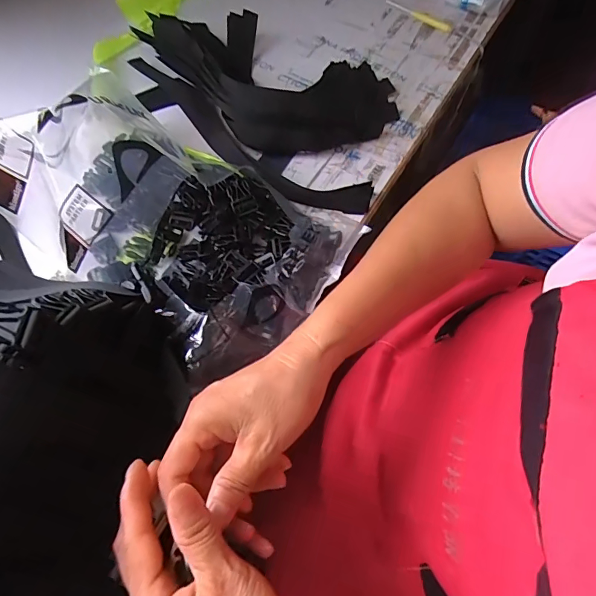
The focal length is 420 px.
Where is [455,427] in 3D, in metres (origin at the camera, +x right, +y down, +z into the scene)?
(0.118, 0.097, 0.310)

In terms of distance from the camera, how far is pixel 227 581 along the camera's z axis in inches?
8.58

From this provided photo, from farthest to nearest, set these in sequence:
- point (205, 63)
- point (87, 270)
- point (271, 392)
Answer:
point (205, 63), point (87, 270), point (271, 392)

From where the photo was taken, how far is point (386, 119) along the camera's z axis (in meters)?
0.588

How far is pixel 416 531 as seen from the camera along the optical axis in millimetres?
319

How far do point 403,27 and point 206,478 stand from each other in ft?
2.407

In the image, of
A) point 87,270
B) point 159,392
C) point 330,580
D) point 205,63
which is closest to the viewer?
point 159,392

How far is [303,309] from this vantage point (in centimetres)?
44.0

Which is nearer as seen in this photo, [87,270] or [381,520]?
[381,520]

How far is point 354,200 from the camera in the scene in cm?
50.8

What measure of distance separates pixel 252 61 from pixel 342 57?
14.0 centimetres

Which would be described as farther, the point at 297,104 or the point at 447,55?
the point at 447,55

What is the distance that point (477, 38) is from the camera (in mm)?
678

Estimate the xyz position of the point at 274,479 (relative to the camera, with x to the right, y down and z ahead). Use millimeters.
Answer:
(-16, 124, 282)

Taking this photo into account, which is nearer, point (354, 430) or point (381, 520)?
point (381, 520)

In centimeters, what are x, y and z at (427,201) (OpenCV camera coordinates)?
(10.9, -8.2, 35.3)

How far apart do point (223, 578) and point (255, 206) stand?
0.375 metres

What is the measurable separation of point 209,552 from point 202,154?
47.2 cm

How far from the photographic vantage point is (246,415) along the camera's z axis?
255 mm

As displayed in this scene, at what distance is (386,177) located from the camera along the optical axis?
541 mm

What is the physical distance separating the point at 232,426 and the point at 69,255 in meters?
0.297

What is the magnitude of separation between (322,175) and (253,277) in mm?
189

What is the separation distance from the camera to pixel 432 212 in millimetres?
345
